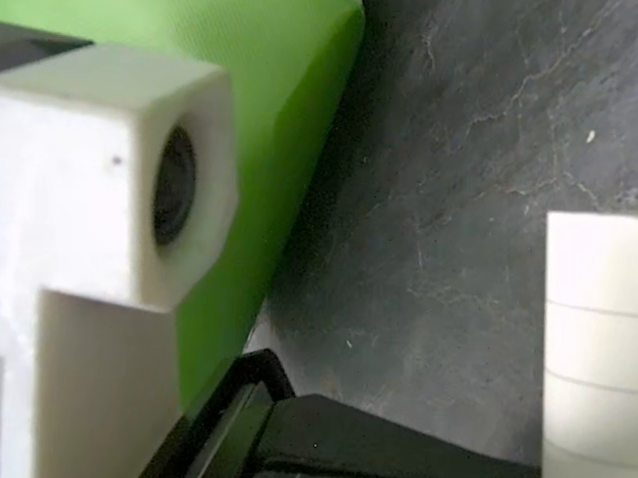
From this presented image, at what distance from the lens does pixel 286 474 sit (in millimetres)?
129

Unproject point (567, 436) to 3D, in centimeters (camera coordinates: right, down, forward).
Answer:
(3.6, 2.7, 8.8)

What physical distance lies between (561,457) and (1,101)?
3.33 inches

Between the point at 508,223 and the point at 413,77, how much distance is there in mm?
84

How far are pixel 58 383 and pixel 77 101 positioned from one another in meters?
0.042

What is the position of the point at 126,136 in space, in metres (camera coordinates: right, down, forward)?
(-0.023, -0.012, 0.095)

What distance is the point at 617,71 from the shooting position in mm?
142

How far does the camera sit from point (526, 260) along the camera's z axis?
0.168 m

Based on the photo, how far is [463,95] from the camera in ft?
0.686

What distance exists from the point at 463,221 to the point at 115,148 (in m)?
0.127

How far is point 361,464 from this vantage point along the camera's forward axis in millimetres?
129

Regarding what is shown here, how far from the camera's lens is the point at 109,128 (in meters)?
0.094

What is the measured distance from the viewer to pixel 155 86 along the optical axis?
0.103 metres

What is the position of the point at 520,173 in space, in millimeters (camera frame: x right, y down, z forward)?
(56, -17, 175)

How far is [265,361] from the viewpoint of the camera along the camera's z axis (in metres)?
0.178

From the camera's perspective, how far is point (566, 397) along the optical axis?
0.088m

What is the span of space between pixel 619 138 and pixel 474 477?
78mm

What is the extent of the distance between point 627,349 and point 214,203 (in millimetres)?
70
